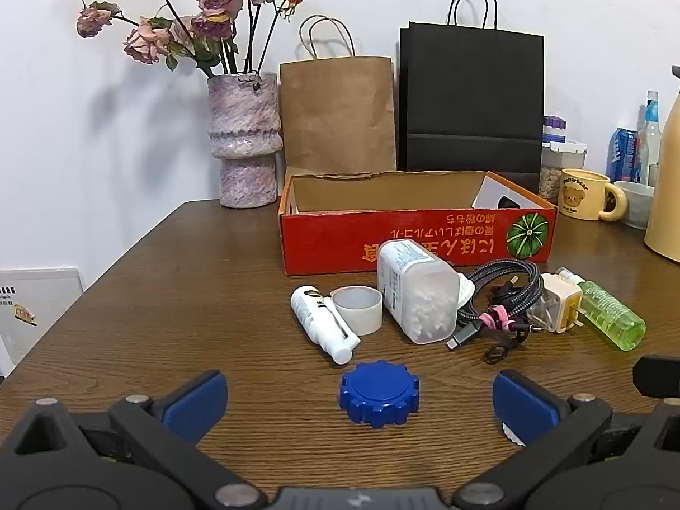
To swap the flower vase and the blue ridged cap at (379, 392), which way should someone at the camera slide the blue ridged cap at (379, 392), left or right?
Answer: Left.
Which side of the photo, bottom or top, should a crop start from so that the flower vase disappears before the small white bottle at (323, 314)?
Answer: Top.
Scanning the photo from the right edge inward, does the blue ridged cap at (379, 392) show up later than the flower vase?
Answer: No.
If the flower vase were moved to exactly where the blue ridged cap at (379, 392) is, would it look bigger in the photo?
Answer: Yes.
With y measured upward from the image's bottom edge, which of the small white bottle at (323, 314) or the flower vase comes first when sorting by y descending?
Answer: The flower vase.
